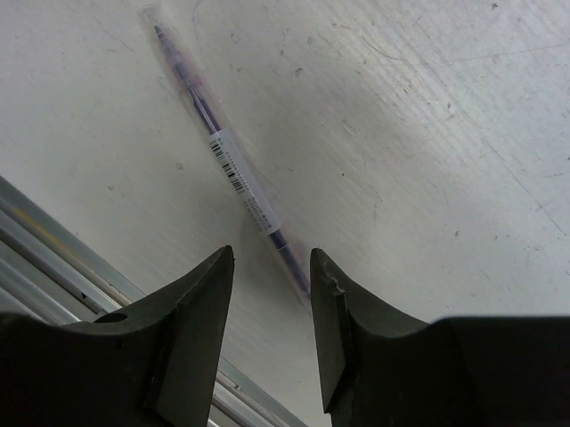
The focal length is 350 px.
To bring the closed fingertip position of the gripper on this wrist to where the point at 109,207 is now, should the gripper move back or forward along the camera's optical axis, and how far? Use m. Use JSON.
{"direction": "forward", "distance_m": 0.019}

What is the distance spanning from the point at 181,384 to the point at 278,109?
0.106m

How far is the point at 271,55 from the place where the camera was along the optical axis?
13.6 cm

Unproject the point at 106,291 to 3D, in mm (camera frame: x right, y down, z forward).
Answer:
(-103, 42, 200)

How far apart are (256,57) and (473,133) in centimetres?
9.0

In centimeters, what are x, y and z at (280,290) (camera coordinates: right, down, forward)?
(-0.2, 3.5, 17.2)

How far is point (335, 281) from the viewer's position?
0.105 metres

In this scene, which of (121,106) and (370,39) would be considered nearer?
(370,39)

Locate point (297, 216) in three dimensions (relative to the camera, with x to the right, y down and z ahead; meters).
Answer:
(0.005, -0.001, 0.157)

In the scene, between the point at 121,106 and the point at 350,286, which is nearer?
the point at 350,286

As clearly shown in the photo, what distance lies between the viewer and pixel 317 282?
0.384 ft

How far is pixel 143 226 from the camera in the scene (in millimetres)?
170

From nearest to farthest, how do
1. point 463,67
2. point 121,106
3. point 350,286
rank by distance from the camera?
1. point 350,286
2. point 463,67
3. point 121,106

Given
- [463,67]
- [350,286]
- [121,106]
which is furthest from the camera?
[121,106]

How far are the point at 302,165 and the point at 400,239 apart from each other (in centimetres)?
5.5

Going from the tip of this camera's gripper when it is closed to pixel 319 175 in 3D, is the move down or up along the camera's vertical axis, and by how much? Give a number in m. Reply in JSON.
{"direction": "up", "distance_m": 0.035}

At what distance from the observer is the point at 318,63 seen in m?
0.135

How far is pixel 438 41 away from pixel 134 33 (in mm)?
118

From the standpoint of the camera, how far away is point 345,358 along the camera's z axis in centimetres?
6.7

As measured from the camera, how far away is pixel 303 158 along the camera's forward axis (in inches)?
5.84

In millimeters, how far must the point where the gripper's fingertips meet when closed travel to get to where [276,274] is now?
22

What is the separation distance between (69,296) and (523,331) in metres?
0.228

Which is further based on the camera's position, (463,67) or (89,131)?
(89,131)

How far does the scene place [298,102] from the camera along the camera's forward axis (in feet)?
0.462

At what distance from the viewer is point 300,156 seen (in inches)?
5.83

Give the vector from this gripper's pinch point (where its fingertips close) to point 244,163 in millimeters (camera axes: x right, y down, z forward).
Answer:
(-11, -40, 1)

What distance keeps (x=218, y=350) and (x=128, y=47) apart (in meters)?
0.125
